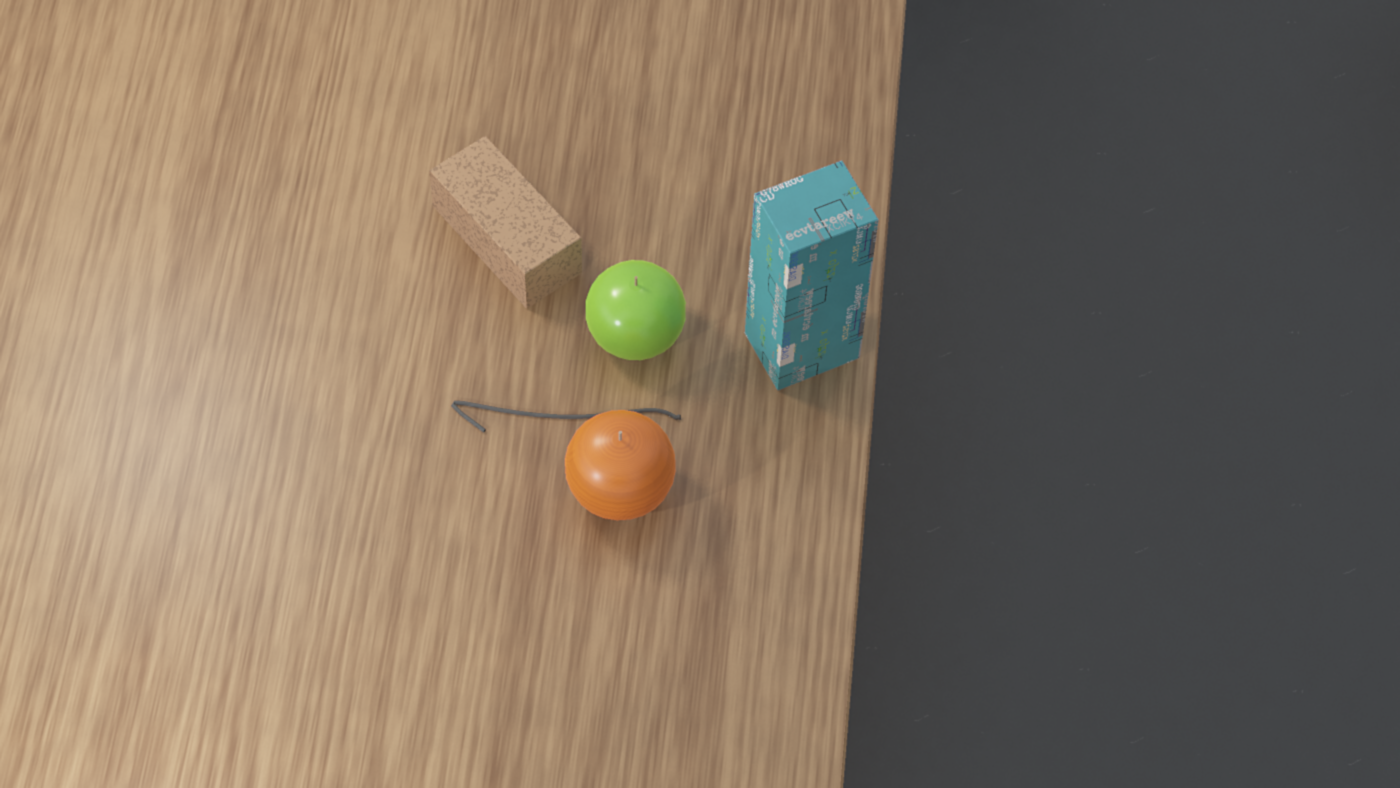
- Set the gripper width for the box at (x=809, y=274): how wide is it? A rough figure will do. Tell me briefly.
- Measured across, the box at (x=809, y=274) comes to 0.1 m.
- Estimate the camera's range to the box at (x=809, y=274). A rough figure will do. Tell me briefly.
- In camera coordinates, the box at (x=809, y=274) has a depth of 2.1 m.
